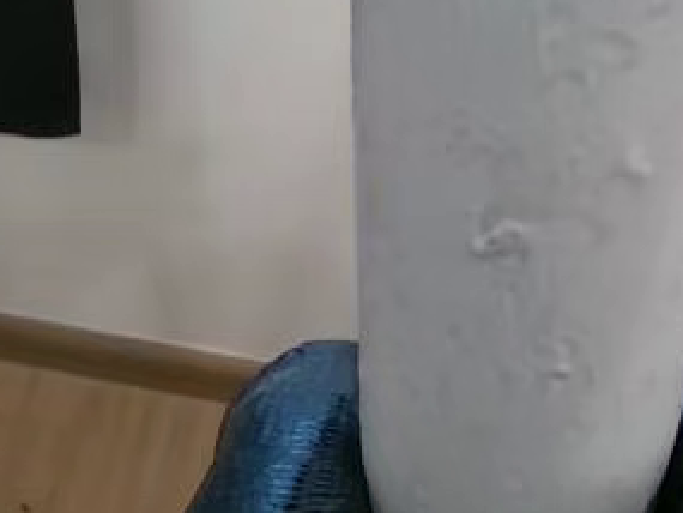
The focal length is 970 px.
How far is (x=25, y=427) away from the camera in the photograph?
2.691 ft

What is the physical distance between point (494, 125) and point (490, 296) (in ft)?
0.034

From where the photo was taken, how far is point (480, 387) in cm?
6.1

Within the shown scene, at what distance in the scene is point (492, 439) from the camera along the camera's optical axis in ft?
0.202

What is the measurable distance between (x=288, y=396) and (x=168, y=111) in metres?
0.514

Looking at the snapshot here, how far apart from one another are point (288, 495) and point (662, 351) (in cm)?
2.4

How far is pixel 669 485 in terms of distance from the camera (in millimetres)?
64

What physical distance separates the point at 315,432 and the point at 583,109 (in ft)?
0.082

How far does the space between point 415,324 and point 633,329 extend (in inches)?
0.51

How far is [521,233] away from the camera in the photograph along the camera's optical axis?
0.056 m

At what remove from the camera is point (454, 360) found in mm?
60

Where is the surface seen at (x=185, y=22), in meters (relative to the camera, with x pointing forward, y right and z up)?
(0.508, -0.081, 0.121)

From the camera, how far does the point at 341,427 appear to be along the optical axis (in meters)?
0.062

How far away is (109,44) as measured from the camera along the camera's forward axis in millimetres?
520

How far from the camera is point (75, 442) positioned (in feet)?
2.691

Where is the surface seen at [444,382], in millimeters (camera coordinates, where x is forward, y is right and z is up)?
(60, 6, -8)

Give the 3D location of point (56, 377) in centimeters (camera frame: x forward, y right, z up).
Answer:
(83.8, -24.6, -10.4)

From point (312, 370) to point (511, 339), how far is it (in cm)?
1.3
